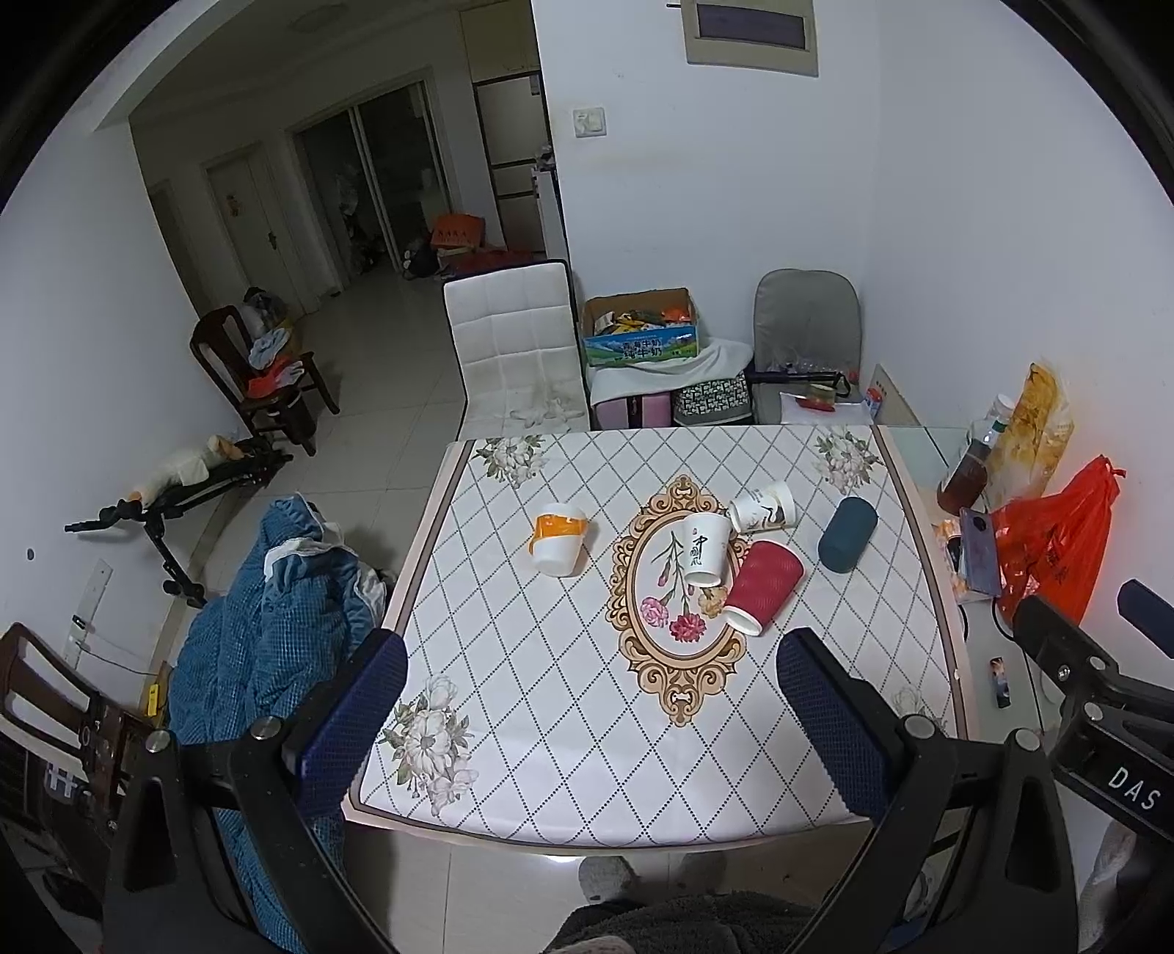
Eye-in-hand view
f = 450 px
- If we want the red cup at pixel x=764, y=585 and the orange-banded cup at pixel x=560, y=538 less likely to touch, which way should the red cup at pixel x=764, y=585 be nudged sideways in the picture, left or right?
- right
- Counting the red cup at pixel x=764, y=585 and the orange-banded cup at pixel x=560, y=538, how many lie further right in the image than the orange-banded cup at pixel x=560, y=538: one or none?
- one
